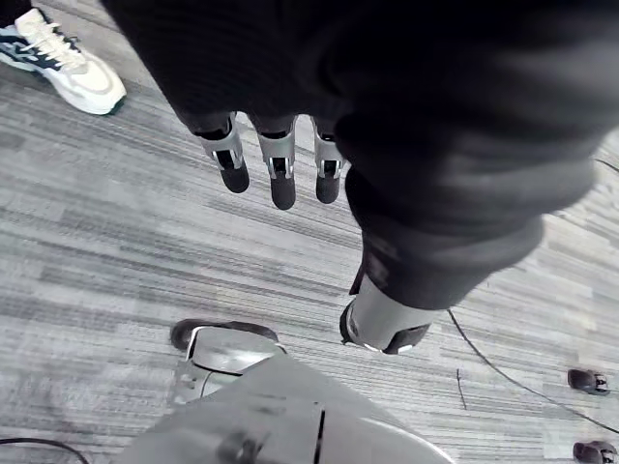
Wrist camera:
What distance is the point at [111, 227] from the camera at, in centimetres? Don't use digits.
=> Fifty-one centimetres
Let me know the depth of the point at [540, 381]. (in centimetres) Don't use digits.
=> Eighty-two centimetres
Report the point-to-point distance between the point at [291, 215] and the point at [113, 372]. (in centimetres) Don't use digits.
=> Forty-one centimetres
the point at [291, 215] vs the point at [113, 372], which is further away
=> The point at [291, 215]
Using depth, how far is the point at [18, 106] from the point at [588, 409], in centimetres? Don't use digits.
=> One hundred fifty-five centimetres
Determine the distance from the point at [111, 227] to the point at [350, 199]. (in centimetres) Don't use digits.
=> Fifty-seven centimetres
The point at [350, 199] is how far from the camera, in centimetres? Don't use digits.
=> Eight centimetres
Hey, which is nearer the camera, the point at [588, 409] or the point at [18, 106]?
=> The point at [18, 106]
